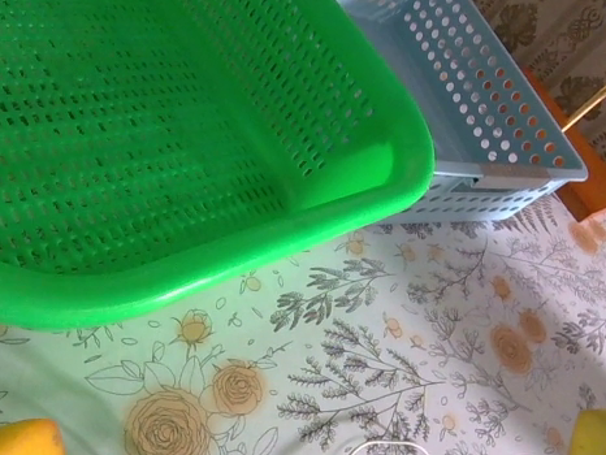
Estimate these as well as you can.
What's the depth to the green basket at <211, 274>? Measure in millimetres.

172

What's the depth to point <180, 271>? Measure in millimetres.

167

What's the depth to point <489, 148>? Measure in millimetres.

478

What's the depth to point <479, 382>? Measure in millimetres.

337

